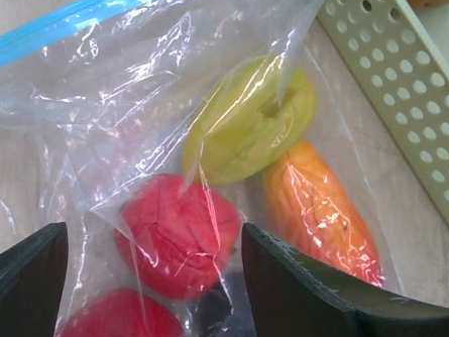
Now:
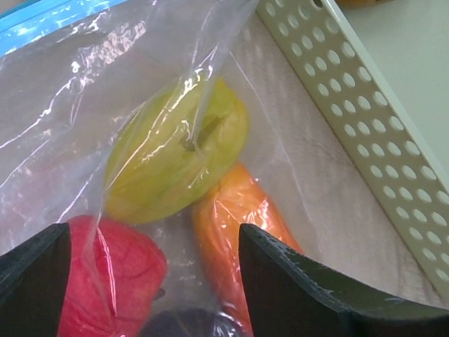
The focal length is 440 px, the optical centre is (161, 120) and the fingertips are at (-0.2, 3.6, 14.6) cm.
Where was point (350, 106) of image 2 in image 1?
[404, 92]
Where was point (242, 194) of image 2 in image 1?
[311, 162]
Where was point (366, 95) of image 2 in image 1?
[423, 78]
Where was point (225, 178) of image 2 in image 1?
[294, 147]
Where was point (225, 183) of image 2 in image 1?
[294, 152]
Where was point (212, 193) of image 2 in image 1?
[283, 158]
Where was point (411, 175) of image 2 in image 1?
out of view
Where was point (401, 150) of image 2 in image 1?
out of view
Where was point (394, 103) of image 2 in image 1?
out of view
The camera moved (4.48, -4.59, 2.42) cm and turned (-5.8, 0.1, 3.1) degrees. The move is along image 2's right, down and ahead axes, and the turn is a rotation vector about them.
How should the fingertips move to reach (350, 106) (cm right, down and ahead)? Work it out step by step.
In image 1: (404, 92)
Lens distortion: small
Without the rotation = (404, 92) rotated by (5.8, -0.1, -3.1) degrees = (403, 34)
Shift in y = 34 - 106 = -72 px
Pixels from centre = 34 - 120 = -86 px
Depth = (focal length * move down - pixels from centre * move ahead) / shift = (440 * (-4.59) - (-86) * 2.42) / (-72) = (-2019.6 - (-208.12)) / (-72) = -1811.48 / (-72) = 25.2 cm
Right of the camera = (x - centre x) * depth / focal length = (350 - 161) * 25.2 / 440 = 10.8 cm
Down from the camera = (y - centre y) * depth / focal length = (106 - 120) * 25.2 / 440 = -0.8 cm
Offset = (right, down, depth) - fingertips = (10.8, -0.8, 25.2) - (-0.2, 3.6, 14.6) = (11.0, -4.4, 10.6) cm
Between the fingers? no
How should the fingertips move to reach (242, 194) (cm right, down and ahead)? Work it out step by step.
In image 1: (311, 162)
Lens distortion: small
Without the rotation = (311, 162) rotated by (5.8, -0.1, -3.1) degrees = (310, 109)
Shift in y = 109 - 194 = -85 px
Pixels from centre = 109 - 120 = -11 px
Depth = (focal length * move down - pixels from centre * move ahead) / shift = (440 * (-4.59) - (-11) * 2.42) / (-85) = (-2019.6 - (-26.62)) / (-85) = -1992.98 / (-85) = 23.4 cm
Right of the camera = (x - centre x) * depth / focal length = (242 - 161) * 23.4 / 440 = 4.3 cm
Down from the camera = (y - centre y) * depth / focal length = (194 - 120) * 23.4 / 440 = 3.9 cm
Offset = (right, down, depth) - fingertips = (4.3, 3.9, 23.4) - (-0.2, 3.6, 14.6) = (4.5, 0.3, 8.8) cm
Between the fingers? no
